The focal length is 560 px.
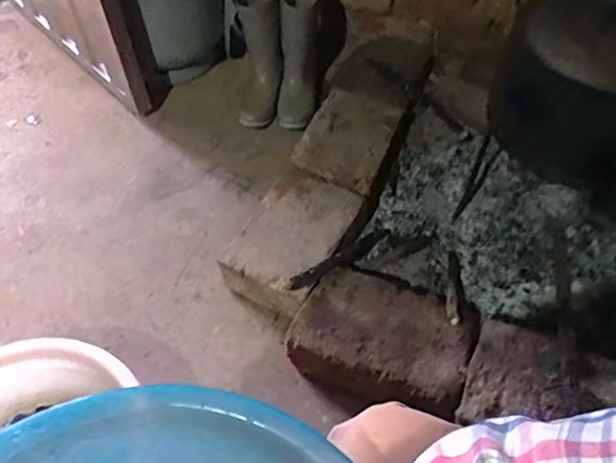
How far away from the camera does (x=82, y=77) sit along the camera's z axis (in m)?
1.523

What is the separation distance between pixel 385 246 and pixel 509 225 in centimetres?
24.7

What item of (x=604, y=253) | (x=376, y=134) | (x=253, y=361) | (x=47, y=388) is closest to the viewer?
(x=47, y=388)

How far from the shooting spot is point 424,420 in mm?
450

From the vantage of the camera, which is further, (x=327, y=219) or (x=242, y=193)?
(x=242, y=193)

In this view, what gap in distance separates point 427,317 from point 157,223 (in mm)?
583

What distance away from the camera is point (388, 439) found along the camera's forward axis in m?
0.434

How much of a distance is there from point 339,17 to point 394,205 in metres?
0.711

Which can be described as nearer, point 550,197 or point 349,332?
point 349,332

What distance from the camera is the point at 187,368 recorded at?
940 millimetres

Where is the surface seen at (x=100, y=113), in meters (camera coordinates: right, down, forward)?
(-0.525, -0.298, 1.413)

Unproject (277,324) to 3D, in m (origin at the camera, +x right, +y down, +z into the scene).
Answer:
(-0.055, 0.169, 1.012)

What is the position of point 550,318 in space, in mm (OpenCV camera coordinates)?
(431, 155, 991)

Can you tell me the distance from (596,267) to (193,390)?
0.856 m

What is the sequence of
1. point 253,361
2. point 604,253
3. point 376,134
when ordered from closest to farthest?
point 253,361 < point 604,253 < point 376,134

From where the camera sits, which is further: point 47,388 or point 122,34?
point 122,34

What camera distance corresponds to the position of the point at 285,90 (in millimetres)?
1428

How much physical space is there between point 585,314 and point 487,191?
309 millimetres

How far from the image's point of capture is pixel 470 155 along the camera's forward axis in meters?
1.251

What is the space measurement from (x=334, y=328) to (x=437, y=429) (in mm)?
458

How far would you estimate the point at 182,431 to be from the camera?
0.439m

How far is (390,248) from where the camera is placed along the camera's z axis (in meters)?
1.094

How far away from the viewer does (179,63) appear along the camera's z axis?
1.444m
